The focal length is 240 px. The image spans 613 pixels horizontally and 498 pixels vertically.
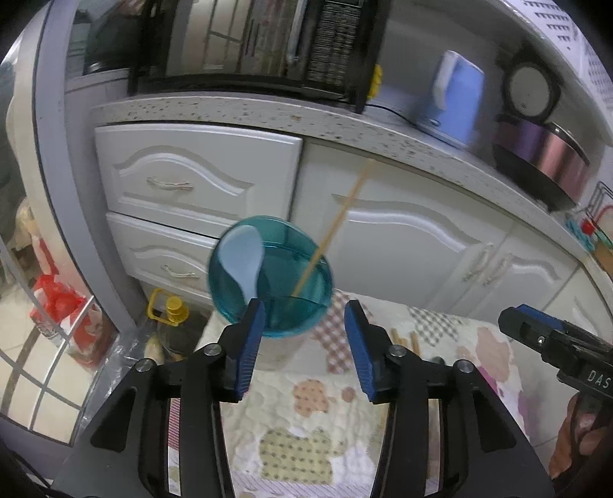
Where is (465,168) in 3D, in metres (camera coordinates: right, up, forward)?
(0.248, 0.125, 0.282)

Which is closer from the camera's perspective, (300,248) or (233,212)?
(300,248)

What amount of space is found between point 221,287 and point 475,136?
90.2cm

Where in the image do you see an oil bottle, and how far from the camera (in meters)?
(172, 326), 0.479 meters

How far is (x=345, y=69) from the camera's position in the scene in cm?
30.9

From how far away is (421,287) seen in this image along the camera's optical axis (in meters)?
0.48

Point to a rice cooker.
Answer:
(536, 153)

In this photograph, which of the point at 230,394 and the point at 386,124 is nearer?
the point at 230,394

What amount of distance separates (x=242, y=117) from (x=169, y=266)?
37.6cm

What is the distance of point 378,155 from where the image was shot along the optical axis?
1.033 feet

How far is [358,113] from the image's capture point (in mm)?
359

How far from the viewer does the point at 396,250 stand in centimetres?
42.4

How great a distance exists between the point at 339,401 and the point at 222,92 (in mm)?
512

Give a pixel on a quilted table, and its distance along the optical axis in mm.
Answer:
(307, 421), 216 mm

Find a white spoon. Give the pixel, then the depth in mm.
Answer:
[241, 257], 238 mm

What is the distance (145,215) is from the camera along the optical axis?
42.5cm

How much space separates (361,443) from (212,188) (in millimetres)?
429

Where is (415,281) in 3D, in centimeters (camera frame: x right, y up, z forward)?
(24.2, -6.7, 46.5)

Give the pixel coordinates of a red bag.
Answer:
[58,307]

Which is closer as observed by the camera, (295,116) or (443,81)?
(295,116)

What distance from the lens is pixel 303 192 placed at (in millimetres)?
380

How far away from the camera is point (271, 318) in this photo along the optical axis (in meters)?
0.23
